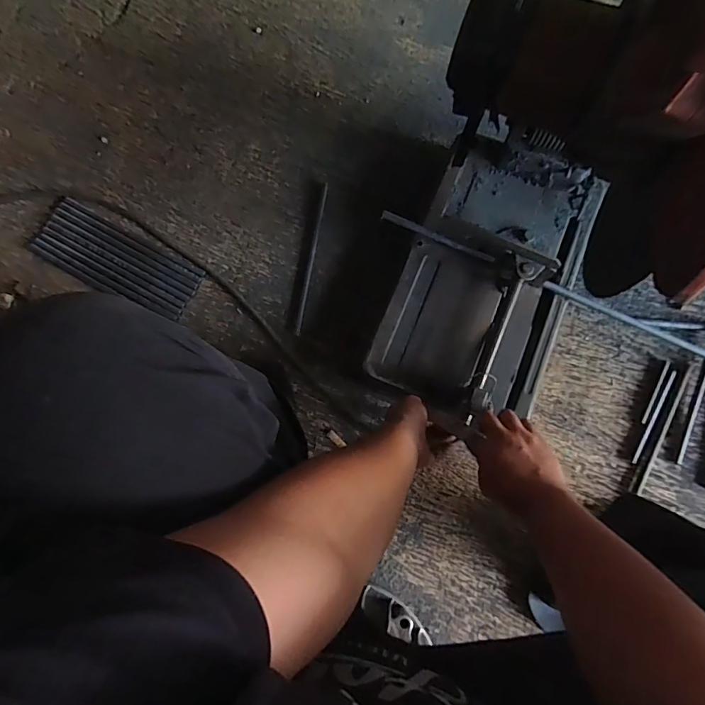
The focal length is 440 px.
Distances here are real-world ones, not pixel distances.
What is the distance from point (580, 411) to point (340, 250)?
46.6 centimetres

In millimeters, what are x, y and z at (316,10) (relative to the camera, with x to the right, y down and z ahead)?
(-68, -652, 840)

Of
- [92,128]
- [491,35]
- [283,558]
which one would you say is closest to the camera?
[283,558]

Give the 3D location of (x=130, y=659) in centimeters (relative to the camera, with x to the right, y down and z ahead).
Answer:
(-7.8, 10.7, 15.4)

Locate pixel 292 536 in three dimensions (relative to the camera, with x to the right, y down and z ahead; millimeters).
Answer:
(-36, 110, 263)

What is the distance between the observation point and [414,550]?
0.661m

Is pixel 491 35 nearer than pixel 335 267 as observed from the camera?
Yes

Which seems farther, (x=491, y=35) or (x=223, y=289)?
(x=223, y=289)

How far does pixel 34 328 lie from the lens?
256 mm

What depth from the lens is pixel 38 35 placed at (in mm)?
791

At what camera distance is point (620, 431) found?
2.272 ft

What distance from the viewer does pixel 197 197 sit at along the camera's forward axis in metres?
0.753

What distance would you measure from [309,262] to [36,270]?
44.3cm

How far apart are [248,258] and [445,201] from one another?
334mm

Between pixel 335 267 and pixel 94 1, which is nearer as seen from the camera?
pixel 335 267

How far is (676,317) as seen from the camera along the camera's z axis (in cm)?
72.8

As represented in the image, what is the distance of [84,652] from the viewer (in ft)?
0.487

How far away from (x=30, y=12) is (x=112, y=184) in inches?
15.13

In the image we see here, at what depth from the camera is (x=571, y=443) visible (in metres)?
0.690

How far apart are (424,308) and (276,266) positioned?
0.858 feet

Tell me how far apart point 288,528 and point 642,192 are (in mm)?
429

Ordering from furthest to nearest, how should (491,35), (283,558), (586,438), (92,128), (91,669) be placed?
1. (92,128)
2. (586,438)
3. (491,35)
4. (283,558)
5. (91,669)

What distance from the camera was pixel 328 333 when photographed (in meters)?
0.718
